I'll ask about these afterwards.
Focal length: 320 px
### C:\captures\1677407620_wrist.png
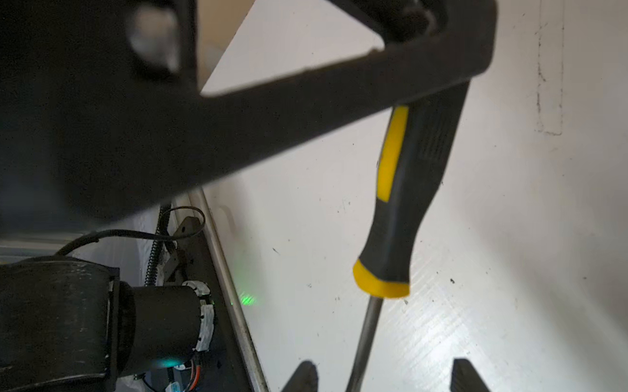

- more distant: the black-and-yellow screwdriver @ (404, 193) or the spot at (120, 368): The spot at (120, 368)
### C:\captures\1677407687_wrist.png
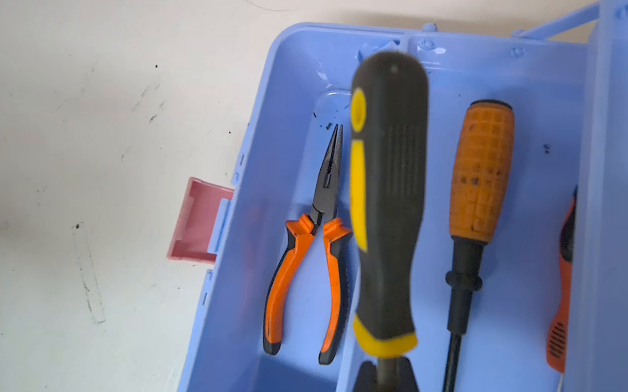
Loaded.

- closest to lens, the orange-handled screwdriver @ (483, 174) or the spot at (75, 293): The orange-handled screwdriver @ (483, 174)
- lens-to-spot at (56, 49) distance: 16 inches
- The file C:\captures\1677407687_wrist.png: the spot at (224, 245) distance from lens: 8 inches
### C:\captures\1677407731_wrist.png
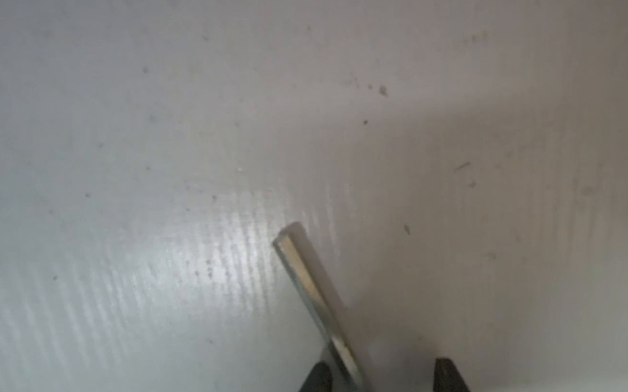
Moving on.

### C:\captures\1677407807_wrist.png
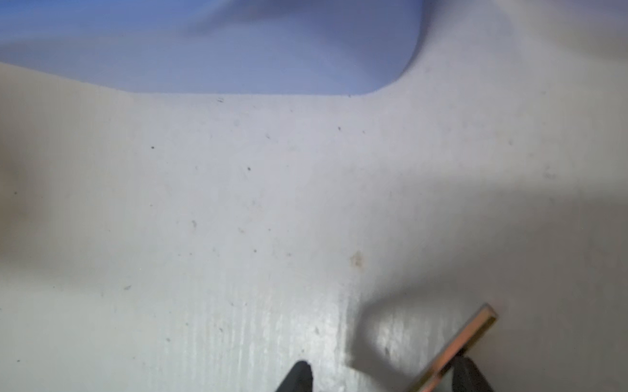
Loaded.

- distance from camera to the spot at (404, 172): 4 inches
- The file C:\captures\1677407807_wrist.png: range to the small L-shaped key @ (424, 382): 4 inches
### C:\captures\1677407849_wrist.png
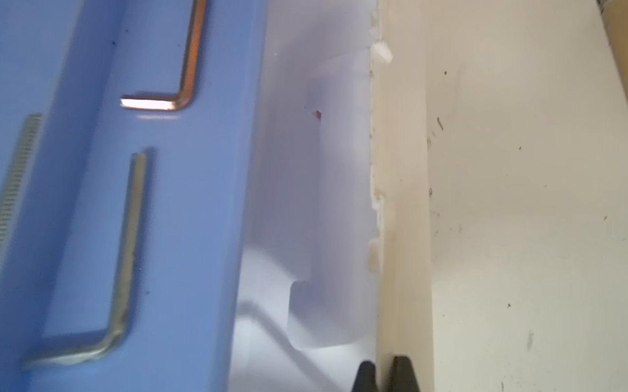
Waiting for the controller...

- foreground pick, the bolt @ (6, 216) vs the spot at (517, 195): The bolt @ (6, 216)
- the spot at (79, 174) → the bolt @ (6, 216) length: 1 inch
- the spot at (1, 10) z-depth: 6 inches
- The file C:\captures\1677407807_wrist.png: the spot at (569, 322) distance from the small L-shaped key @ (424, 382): 2 inches
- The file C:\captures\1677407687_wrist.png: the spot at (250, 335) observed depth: 10 inches
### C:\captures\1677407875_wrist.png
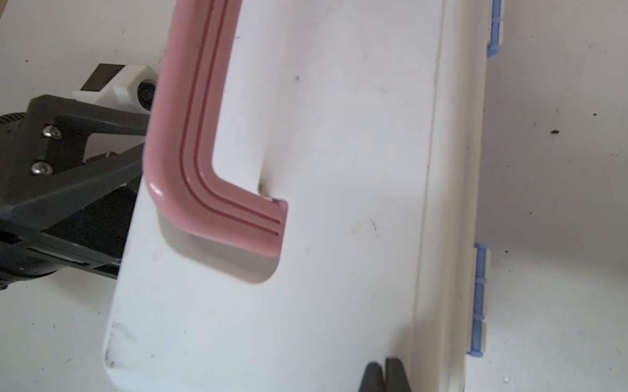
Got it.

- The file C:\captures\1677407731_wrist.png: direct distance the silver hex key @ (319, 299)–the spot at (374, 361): 1 inch
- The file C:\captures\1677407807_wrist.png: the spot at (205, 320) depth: 6 inches
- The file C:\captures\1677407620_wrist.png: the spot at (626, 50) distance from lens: 5 inches
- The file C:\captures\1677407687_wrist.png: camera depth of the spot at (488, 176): 5 inches
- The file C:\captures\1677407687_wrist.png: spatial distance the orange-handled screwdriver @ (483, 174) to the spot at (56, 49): 18 inches
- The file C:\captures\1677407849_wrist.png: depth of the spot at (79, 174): 6 inches
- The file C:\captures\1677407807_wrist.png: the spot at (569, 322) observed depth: 3 inches
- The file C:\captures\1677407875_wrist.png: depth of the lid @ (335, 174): 4 inches
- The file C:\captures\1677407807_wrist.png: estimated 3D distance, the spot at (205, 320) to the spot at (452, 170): 4 inches
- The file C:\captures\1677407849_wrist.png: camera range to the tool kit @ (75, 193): 6 inches
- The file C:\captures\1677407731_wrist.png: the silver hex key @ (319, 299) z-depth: 4 inches
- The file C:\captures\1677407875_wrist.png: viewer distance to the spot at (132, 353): 5 inches
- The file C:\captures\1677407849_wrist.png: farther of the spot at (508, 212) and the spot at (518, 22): The spot at (518, 22)
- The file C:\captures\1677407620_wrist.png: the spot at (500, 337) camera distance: 6 inches
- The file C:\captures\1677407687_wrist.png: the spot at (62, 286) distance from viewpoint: 13 inches
